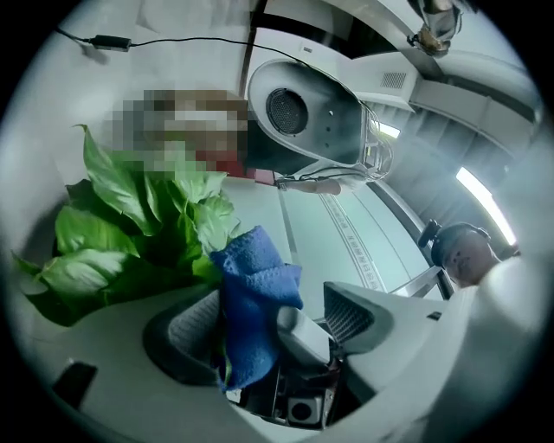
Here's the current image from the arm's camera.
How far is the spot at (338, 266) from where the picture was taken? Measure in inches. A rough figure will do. 32 in
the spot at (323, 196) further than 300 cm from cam Nope
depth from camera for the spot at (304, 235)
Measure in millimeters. 936 mm
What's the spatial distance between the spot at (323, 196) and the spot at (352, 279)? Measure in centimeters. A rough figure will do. 91 cm
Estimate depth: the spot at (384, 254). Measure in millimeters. 973 mm
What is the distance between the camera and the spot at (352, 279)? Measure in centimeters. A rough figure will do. 76 cm
